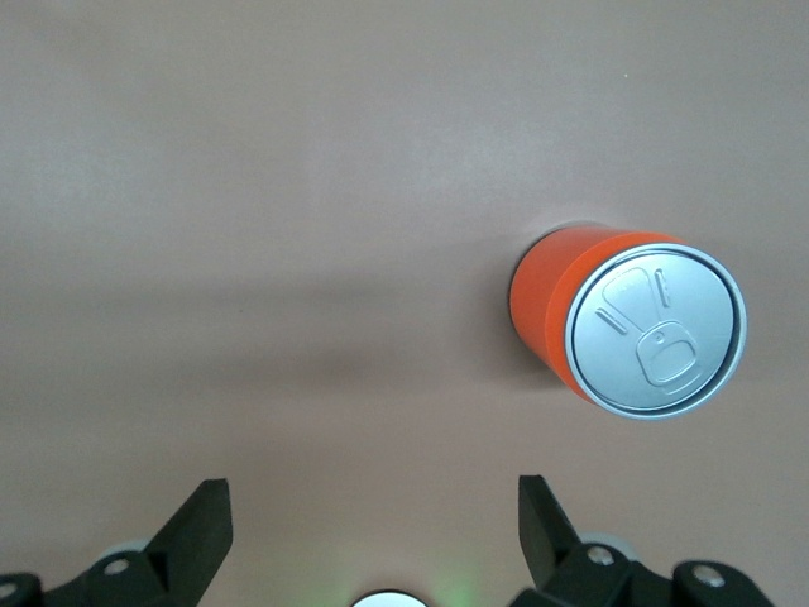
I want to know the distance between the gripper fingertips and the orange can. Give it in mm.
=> 350
